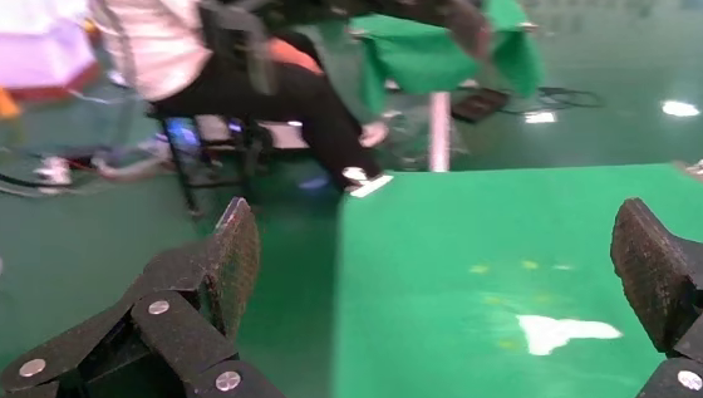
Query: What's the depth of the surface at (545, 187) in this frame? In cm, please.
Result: 77.9
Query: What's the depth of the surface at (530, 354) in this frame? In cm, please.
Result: 56.3
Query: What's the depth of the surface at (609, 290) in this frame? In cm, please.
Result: 62.3
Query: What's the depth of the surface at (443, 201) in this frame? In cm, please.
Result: 77.6
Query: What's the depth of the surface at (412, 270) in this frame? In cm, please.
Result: 67.4
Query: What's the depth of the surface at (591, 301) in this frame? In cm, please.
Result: 61.1
